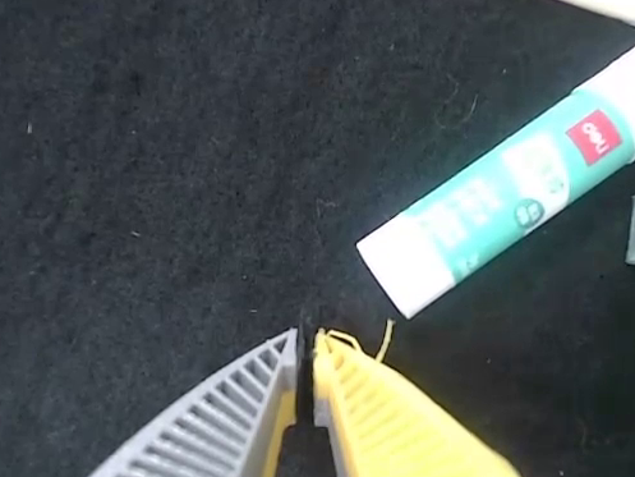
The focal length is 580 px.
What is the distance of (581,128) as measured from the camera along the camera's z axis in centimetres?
11.7

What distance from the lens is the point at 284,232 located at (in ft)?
0.46

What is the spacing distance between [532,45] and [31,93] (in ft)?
0.41

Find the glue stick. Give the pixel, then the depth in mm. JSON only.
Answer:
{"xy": [541, 173], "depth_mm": 117}

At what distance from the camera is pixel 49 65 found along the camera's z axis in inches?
5.84

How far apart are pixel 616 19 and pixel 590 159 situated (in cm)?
4.3

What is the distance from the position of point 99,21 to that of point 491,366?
128 millimetres

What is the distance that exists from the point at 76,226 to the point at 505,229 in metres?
0.10

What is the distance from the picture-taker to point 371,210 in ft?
0.46

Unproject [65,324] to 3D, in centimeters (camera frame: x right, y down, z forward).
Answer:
(-6.1, 2.1, 14.4)

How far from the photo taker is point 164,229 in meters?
0.14

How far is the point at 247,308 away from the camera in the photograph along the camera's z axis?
0.14 m

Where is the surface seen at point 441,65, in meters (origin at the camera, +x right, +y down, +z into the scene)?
(0.030, -0.042, 0.140)

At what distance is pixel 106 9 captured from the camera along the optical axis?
0.15 meters

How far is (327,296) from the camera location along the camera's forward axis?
0.455ft
